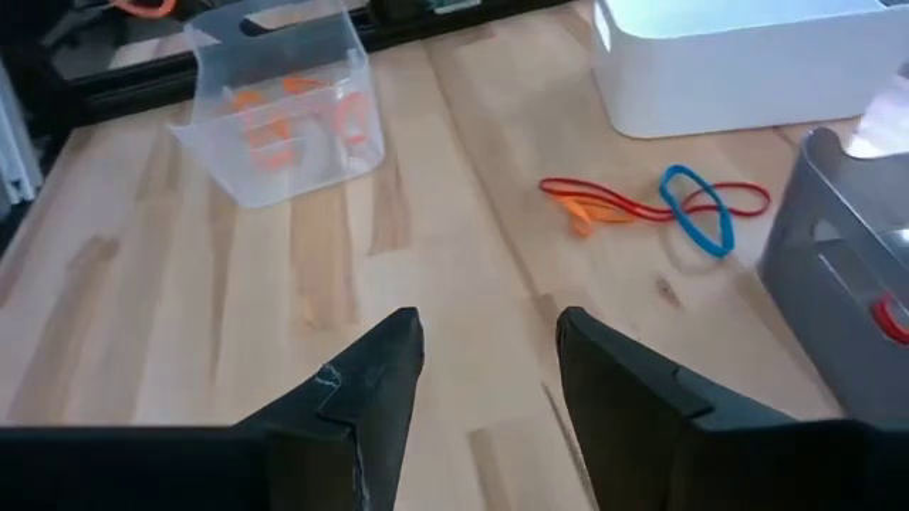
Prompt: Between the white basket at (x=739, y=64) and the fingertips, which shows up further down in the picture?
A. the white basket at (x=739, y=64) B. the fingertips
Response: B

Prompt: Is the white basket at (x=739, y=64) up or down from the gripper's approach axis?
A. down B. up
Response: B

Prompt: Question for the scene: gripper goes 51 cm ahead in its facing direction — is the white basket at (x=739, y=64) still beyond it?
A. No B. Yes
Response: A

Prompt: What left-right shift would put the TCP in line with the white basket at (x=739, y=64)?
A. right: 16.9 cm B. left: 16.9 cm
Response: A

